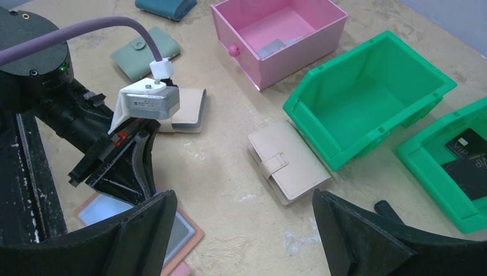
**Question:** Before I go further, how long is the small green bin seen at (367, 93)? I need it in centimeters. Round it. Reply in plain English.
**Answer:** Maybe 19 centimeters.

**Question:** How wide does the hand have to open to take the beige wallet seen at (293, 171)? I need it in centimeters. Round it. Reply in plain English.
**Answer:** I'd estimate 10 centimeters.

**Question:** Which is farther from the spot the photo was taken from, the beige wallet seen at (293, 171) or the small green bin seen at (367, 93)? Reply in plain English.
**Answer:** The small green bin is the farther one.

